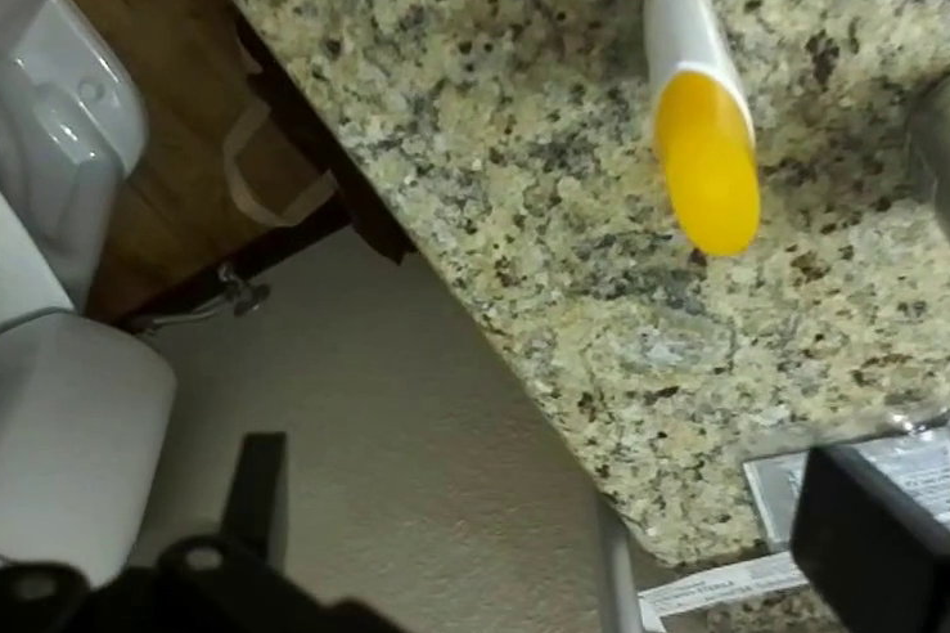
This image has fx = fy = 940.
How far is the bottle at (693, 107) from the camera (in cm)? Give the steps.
Actual size: about 2.3 cm
Edges: (653, 114), (748, 99)
Size in pixels = sqrt((748 - 653)^2 + (114 - 99)^2) = 96 px
Depth = focal length * actual size / size in pixels = 940 * 2.3 / 96 = 22.5 cm
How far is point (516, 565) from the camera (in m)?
0.65
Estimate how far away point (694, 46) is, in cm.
23.6
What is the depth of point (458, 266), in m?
0.38
